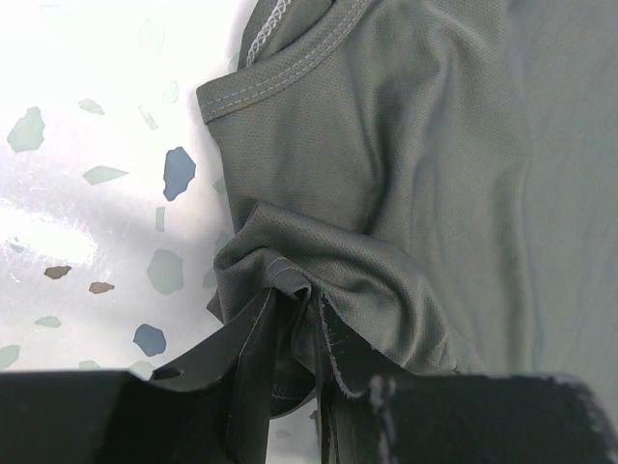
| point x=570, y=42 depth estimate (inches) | 8.4 |
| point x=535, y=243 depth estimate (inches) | 9.2 |
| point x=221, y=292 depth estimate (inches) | 6.3 |
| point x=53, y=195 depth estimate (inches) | 5.5 |
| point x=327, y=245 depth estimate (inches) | 6.2 |
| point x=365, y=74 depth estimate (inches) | 6.8 |
